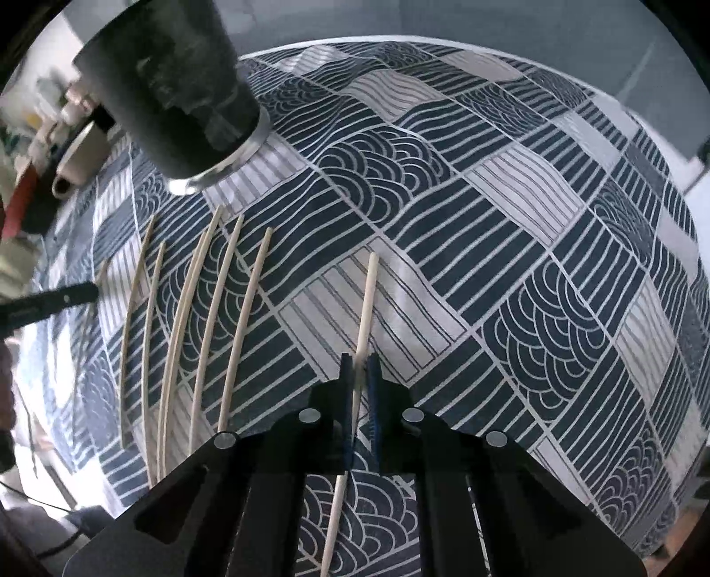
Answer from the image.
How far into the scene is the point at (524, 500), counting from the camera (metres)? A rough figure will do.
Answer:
0.04 m, roughly.
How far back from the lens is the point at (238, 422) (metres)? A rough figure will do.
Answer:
Its depth is about 0.13 m.
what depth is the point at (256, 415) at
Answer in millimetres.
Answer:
Estimated at 128 mm.
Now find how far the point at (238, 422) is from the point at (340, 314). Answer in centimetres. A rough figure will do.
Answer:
Approximately 8 cm.
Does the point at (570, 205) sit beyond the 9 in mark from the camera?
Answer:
no
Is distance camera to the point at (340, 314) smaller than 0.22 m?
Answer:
yes
